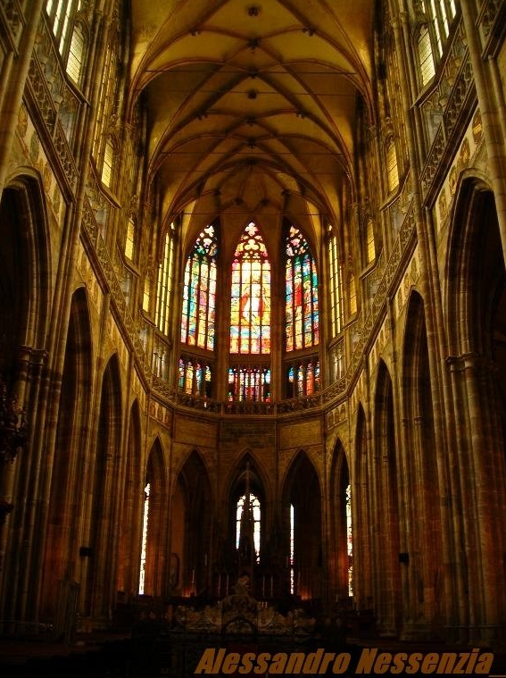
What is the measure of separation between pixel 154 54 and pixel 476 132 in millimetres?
17044

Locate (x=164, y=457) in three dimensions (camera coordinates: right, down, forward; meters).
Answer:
(-4.11, 5.53, 33.57)

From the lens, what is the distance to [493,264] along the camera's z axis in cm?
1766

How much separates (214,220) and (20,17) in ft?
88.3

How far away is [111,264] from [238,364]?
15.3m

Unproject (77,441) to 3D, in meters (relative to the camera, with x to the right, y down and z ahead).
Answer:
(-5.09, 2.97, 20.88)

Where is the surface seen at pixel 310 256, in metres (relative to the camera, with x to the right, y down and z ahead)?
(3.13, -4.50, 39.52)

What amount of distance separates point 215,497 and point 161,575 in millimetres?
4781

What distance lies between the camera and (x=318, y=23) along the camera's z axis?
91.0 feet

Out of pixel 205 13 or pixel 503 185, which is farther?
pixel 205 13

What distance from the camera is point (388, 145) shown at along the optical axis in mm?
25615

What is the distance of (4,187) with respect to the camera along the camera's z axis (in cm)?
1373

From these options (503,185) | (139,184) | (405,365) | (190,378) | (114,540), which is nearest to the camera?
(503,185)

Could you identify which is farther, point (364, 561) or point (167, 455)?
point (167, 455)

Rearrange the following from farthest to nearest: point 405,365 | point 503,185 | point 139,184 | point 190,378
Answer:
point 190,378, point 139,184, point 405,365, point 503,185

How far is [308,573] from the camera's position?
36555 millimetres

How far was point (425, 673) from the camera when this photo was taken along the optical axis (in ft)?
32.9

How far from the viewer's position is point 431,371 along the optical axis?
16.6m

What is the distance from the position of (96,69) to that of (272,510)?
22.2 meters

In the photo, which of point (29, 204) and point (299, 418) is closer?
point (29, 204)

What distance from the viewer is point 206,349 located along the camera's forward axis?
126 ft

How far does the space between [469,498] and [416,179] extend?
328 inches

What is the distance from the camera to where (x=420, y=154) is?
18931 mm
